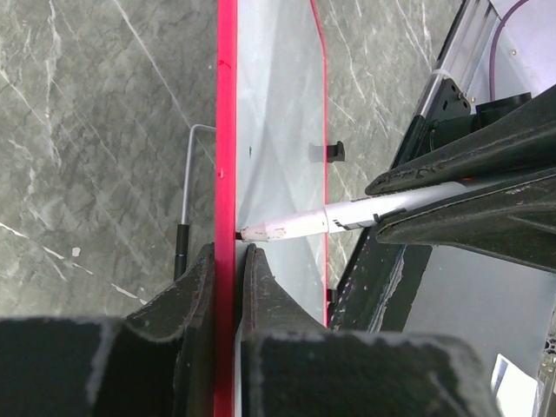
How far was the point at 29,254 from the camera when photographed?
0.26m

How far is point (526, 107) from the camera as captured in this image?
116 millimetres

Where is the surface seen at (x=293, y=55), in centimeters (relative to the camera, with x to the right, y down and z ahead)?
(0.9, -9.2, 22.7)

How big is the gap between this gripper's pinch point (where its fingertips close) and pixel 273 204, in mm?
38

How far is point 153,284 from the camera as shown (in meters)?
0.31

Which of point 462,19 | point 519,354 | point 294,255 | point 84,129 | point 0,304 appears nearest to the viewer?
point 294,255

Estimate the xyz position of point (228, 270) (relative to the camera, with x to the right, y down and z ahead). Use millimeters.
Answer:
(-16, 20, 120)

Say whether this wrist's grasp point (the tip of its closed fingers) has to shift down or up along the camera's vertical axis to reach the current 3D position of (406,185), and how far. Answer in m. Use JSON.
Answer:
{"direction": "up", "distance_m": 0.026}

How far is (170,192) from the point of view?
0.32m

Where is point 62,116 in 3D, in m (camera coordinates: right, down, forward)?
(-0.166, -0.070, 0.275)

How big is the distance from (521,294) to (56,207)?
0.73 m

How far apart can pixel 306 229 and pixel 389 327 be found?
392 millimetres

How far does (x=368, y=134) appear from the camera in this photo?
46.7 centimetres

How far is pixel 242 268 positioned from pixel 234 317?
0.02 m

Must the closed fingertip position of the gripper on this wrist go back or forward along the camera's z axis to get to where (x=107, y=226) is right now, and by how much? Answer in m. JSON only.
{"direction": "forward", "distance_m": 0.143}

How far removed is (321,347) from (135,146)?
1.004ft

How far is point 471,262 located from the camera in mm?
584

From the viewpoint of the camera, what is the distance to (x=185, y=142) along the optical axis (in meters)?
0.33

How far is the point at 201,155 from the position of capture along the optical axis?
13.38 inches

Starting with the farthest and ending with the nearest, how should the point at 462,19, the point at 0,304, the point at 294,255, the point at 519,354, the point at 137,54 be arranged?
the point at 519,354, the point at 462,19, the point at 137,54, the point at 0,304, the point at 294,255

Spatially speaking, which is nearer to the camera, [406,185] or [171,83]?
[406,185]

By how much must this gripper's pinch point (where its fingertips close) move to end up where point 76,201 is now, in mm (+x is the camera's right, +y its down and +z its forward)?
(-140, -23, 131)

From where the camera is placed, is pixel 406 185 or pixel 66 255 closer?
pixel 406 185

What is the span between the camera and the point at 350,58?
0.45 m

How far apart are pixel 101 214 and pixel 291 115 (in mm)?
175

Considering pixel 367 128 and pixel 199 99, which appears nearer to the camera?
pixel 199 99

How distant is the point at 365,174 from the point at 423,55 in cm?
21.1
